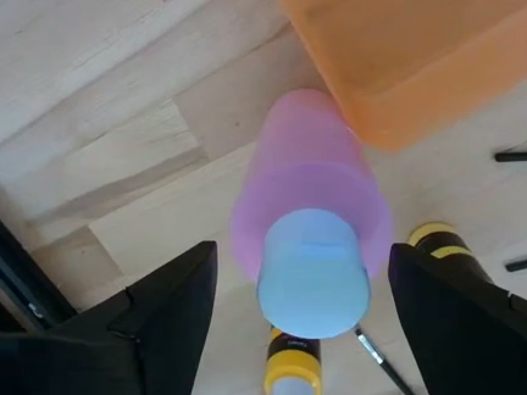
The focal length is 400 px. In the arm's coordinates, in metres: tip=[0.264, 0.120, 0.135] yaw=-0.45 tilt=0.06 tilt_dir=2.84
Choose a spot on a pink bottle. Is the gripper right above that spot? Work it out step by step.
Pink bottle: at (310, 216)
Going straight down, the gripper lands at: (302, 259)
Error right in the image ≈ 0.002 m
Error up in the image ≈ 0.013 m
Image right, in the arm's axes = (cos(yaw), sin(yaw)) = (cos(-0.45), sin(-0.45)) = (0.900, -0.435)
Image up, in the arm's axes = (-sin(yaw), cos(yaw)) = (0.435, 0.900)
Move = error right × image right + error up × image up = 0.002 × (0.900, -0.435) + 0.013 × (0.435, 0.900) = (0.007, 0.011) m
New position = tip + move = (0.264, 0.120) + (0.007, 0.011) = (0.271, 0.131) m
Distance to move = √(0.007² + 0.011²) = 0.013 m
Lined up (within 0.02 m)? 0.013 < 0.02, so yes
